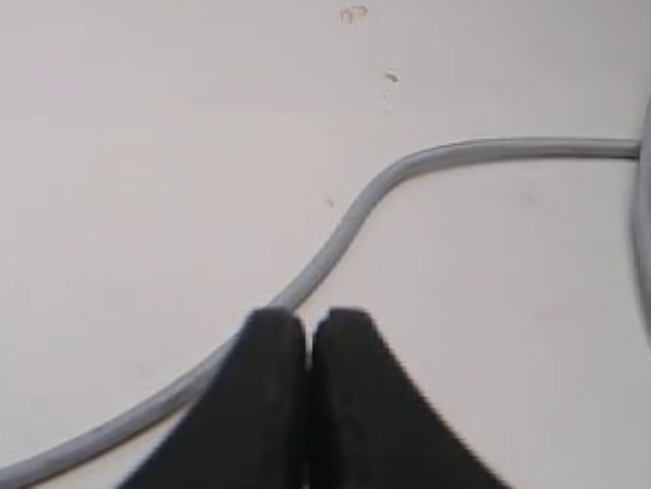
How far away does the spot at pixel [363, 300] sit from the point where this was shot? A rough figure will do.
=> 39 cm
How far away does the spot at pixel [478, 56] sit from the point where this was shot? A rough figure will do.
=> 52 cm
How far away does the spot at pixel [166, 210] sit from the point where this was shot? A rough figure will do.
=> 44 cm
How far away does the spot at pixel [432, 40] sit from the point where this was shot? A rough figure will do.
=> 54 cm
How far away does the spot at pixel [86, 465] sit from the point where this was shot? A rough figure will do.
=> 34 cm
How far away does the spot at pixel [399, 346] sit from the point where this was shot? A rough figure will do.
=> 37 cm
